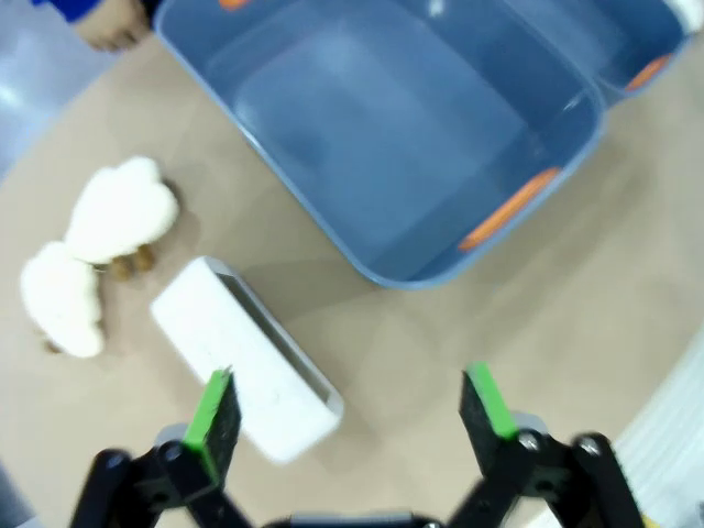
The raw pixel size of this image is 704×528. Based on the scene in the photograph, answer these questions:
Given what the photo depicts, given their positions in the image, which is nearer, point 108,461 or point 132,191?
point 108,461

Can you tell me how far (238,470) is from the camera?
0.921 ft

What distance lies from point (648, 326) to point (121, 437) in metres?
0.480

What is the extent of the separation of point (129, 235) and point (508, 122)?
318 millimetres

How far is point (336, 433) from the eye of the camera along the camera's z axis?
0.285m

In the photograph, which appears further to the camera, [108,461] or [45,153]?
[45,153]

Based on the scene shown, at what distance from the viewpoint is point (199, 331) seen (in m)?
0.223

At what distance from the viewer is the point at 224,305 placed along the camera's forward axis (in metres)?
0.225

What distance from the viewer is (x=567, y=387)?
11.38 inches

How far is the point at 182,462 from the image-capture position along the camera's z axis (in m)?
0.087

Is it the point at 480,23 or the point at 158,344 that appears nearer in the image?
the point at 480,23

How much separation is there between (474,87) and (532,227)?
129mm

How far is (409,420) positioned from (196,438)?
0.218 m

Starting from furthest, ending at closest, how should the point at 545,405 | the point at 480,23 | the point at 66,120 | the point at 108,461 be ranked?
the point at 66,120, the point at 545,405, the point at 480,23, the point at 108,461

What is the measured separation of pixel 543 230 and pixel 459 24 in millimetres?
184

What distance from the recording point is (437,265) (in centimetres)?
24.3

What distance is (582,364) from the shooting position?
29.1cm

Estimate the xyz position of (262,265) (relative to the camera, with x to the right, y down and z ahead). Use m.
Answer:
(-0.068, -0.003, 0.299)

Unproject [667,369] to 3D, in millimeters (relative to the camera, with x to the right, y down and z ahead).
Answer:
(303, 95, 290)

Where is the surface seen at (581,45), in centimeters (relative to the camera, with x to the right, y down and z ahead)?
(23.5, -23.0, 31.5)

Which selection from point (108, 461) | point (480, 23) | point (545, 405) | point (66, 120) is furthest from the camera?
point (66, 120)

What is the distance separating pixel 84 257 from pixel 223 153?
0.466ft

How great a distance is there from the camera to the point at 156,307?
228mm
